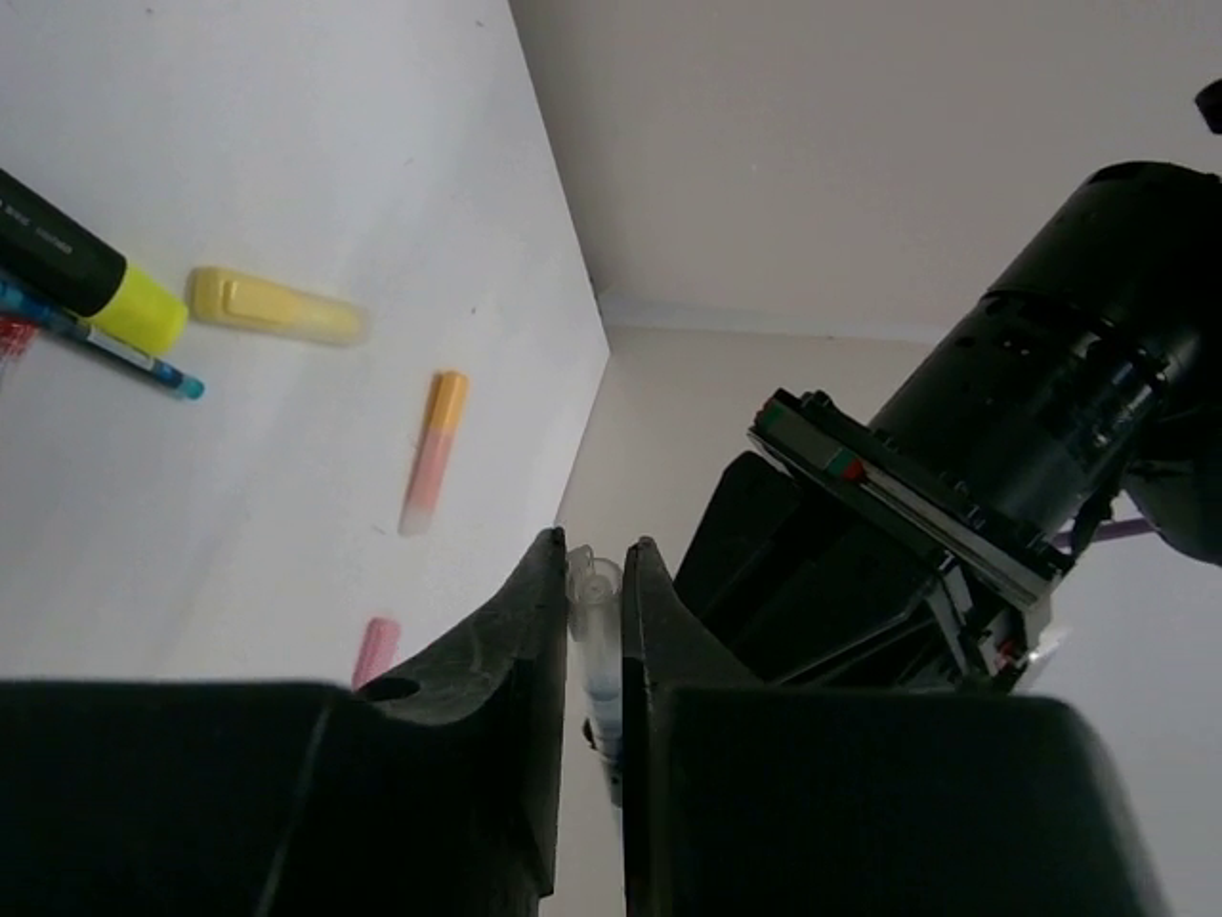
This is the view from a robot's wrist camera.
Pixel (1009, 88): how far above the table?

approx. 36.1 centimetres

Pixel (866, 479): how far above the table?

approx. 28.3 centimetres

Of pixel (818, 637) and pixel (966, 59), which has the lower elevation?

pixel (818, 637)

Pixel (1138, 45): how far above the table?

approx. 43.4 centimetres

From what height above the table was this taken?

approx. 27.2 centimetres

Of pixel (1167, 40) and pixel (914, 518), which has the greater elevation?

pixel (1167, 40)

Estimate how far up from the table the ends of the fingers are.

approx. 23.3 centimetres

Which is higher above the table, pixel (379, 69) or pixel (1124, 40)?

pixel (1124, 40)

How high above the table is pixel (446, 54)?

approx. 0.0 centimetres

